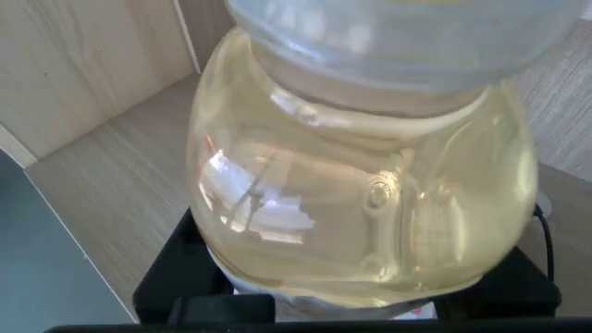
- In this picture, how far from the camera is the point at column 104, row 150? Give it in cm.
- ~49.9 centimetres
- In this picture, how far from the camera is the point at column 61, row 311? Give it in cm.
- ~101.2 centimetres
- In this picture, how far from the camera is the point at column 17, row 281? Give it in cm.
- ~109.5 centimetres
